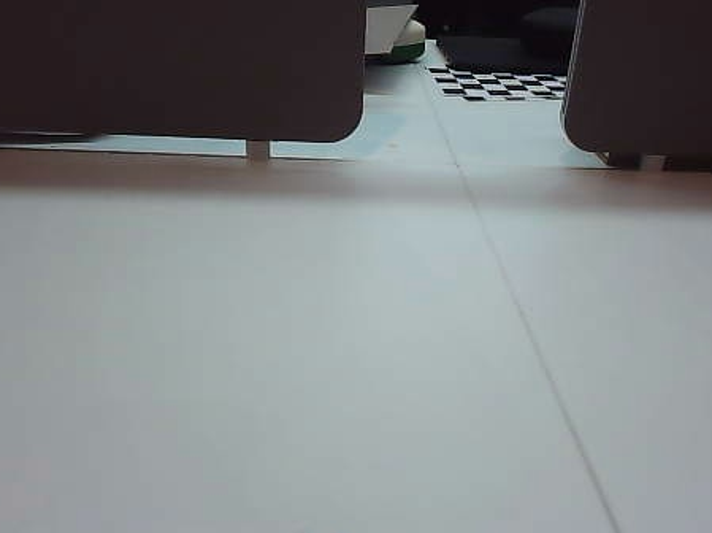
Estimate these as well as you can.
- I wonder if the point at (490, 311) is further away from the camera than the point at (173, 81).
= no
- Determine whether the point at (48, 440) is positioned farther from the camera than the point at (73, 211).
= no
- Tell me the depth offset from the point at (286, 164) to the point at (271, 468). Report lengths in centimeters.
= -38.5
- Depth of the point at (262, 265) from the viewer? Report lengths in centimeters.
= 52.1
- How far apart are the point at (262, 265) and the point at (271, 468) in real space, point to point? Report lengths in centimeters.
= 21.1
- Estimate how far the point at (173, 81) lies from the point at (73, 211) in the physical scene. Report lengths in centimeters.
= 16.5
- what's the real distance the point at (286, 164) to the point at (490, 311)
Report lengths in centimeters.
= 32.2
